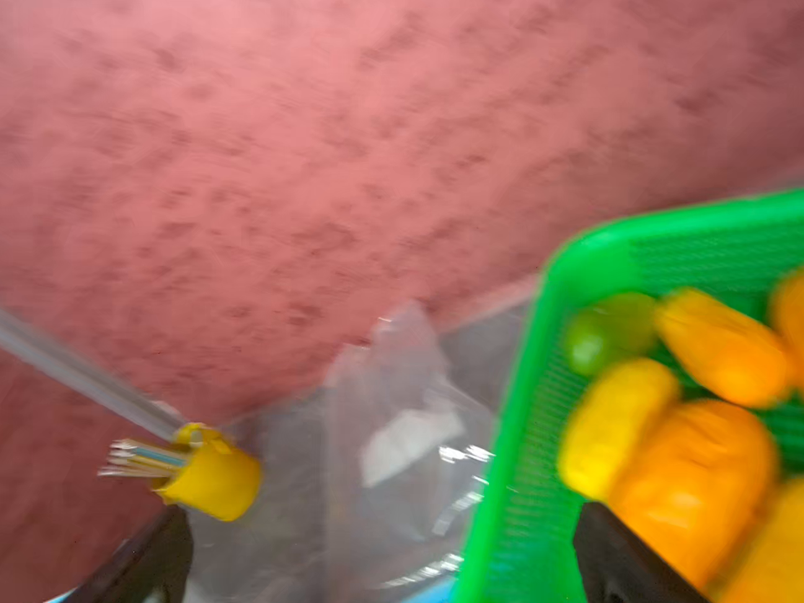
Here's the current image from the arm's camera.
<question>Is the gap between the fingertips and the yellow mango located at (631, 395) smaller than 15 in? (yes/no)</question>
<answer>yes</answer>
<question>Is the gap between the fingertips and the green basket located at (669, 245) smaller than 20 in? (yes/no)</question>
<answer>yes</answer>
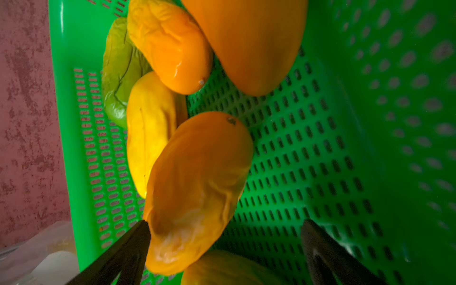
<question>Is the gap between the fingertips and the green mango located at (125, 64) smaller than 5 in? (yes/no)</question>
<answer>no</answer>
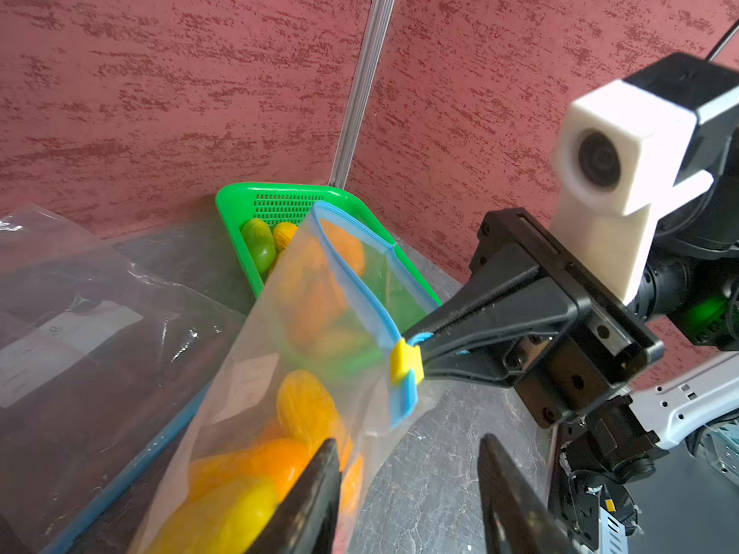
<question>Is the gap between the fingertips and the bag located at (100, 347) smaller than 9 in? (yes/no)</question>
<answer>no</answer>
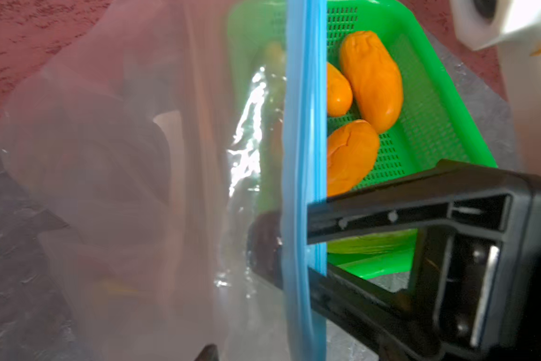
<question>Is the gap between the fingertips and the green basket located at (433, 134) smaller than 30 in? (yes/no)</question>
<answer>yes</answer>
